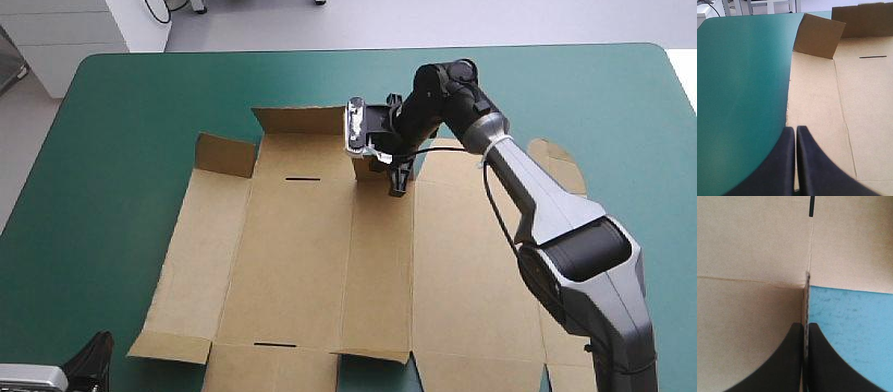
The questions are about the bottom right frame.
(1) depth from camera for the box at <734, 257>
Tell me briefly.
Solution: Approximately 17.9 centimetres.
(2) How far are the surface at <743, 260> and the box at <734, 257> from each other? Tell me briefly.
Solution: ~0.8 centimetres
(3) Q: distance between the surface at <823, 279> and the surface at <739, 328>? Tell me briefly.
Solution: Somewhere around 8.9 centimetres.
